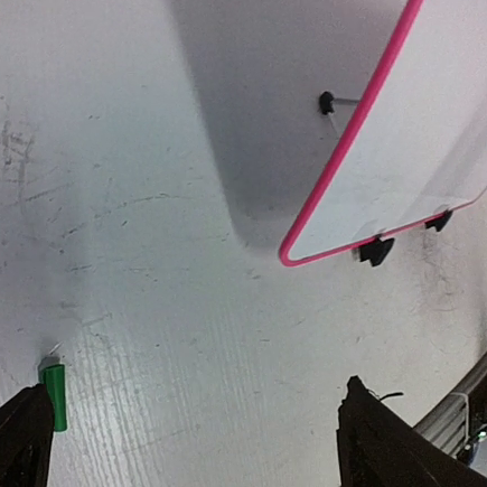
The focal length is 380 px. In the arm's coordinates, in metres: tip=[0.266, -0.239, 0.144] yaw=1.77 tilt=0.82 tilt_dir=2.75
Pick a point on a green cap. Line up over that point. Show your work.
Green cap: pixel (52, 374)
Spot straight below the gripper: (78, 343)
Error right in the image ≈ -0.018 m
Error up in the image ≈ -0.018 m
Image right, in the arm's axes = (cos(yaw), sin(yaw)) = (cos(1.77), sin(1.77)) = (-0.198, 0.980)
Image up, in the arm's axes = (-sin(yaw), cos(yaw)) = (-0.980, -0.198)
Move = error right · image right + error up · image up = -0.018 · (-0.198, 0.980) + (-0.018) · (-0.980, -0.198) = (0.021, -0.014) m
New position = tip + move = (0.266, -0.239) + (0.021, -0.014) = (0.287, -0.253) m
Distance to move = √(0.021² + (-0.014)²) = 0.025 m
Lined up already (within 0.02 m)? 0.025 ≥ 0.02, so no
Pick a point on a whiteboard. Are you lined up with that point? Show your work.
Whiteboard: pixel (471, 63)
Spot straight below the gripper: (78, 343)
Error right in the image ≈ 0.187 m
Error up in the image ≈ 0.166 m
Image right, in the arm's axes = (cos(yaw), sin(yaw)) = (cos(1.77), sin(1.77)) = (-0.198, 0.980)
Image up, in the arm's axes = (-sin(yaw), cos(yaw)) = (-0.980, -0.198)
Move = error right · image right + error up · image up = 0.187 · (-0.198, 0.980) + 0.166 · (-0.980, -0.198) = (-0.200, 0.150) m
New position = tip + move = (0.266, -0.239) + (-0.200, 0.150) = (0.066, -0.089) m
Distance to move = √((-0.200)² + 0.150²) = 0.250 m
Lined up (within 0.02 m)? 0.250 ≥ 0.02, so no
